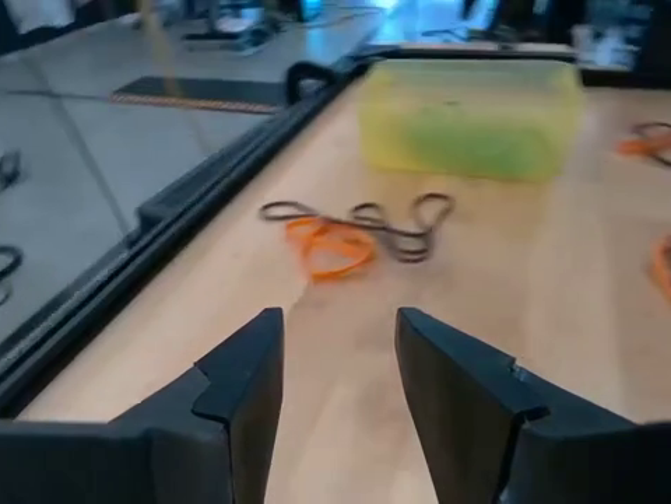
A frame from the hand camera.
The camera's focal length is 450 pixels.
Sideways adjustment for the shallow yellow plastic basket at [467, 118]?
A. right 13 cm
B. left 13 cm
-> A
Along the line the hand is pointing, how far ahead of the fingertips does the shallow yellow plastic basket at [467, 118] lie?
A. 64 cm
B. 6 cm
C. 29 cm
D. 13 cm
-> C
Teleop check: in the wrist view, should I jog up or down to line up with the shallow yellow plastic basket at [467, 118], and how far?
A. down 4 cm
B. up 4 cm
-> B
